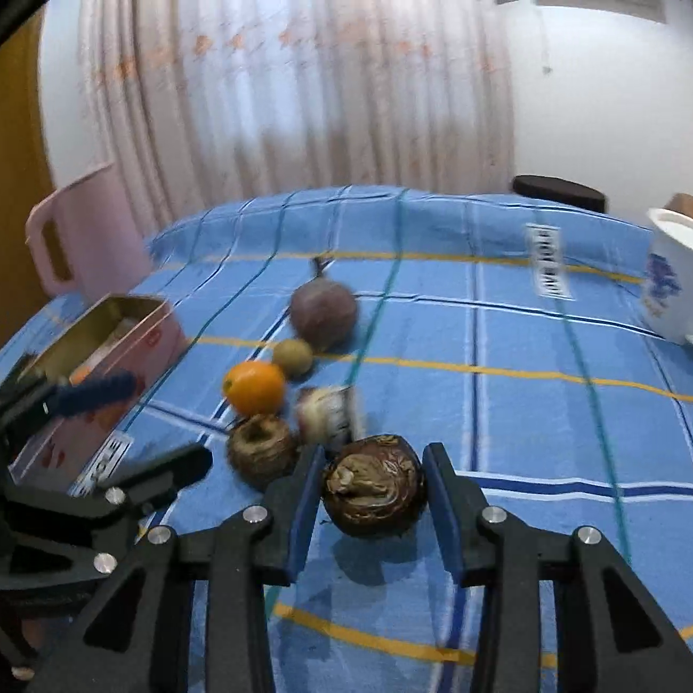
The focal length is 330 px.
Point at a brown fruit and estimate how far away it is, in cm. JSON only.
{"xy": [324, 309], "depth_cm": 20.7}
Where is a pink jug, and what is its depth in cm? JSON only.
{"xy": [102, 244], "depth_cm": 33.8}
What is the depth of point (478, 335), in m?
0.22
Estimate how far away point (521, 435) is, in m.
0.15
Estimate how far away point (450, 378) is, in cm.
19.3
